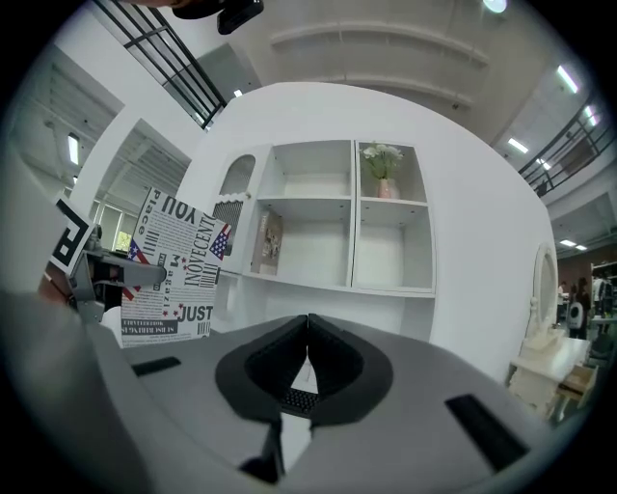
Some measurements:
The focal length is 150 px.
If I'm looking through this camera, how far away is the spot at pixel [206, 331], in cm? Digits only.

23.3

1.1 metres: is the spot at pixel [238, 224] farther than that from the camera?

No.

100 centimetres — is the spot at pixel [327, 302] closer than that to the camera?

Yes.

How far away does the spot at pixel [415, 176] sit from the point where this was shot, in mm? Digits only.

506

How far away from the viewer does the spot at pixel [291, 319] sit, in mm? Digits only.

97

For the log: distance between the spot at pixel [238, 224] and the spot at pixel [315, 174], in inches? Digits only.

21.1

